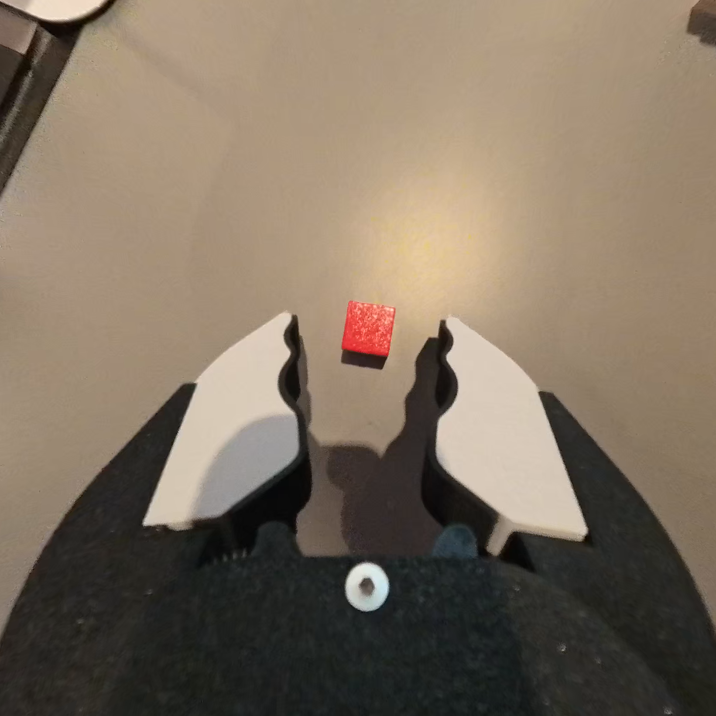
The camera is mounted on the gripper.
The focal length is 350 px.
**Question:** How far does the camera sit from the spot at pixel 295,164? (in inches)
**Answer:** 6.6 in

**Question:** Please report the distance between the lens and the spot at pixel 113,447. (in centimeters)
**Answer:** 17.1 cm

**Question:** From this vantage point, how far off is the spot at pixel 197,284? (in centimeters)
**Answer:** 17.0 cm

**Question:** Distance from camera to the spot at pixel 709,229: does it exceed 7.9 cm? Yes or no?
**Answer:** yes

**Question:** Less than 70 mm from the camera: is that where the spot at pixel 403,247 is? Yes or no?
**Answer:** no

